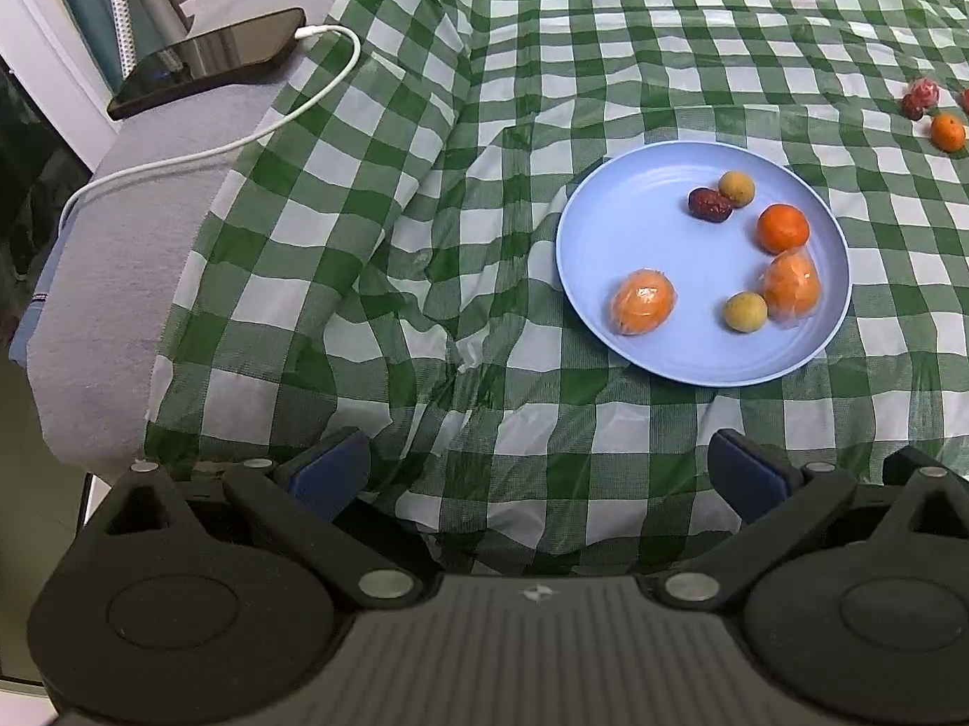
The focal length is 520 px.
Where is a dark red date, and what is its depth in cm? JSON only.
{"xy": [709, 205], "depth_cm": 35.0}
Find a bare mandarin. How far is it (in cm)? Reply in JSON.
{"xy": [784, 228], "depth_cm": 32.4}
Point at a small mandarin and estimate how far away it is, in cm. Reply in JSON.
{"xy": [949, 131], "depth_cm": 35.5}
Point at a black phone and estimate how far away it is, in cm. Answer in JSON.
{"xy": [208, 60], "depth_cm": 28.3}
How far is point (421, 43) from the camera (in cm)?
42.0
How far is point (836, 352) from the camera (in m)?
0.297
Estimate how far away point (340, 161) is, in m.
0.311
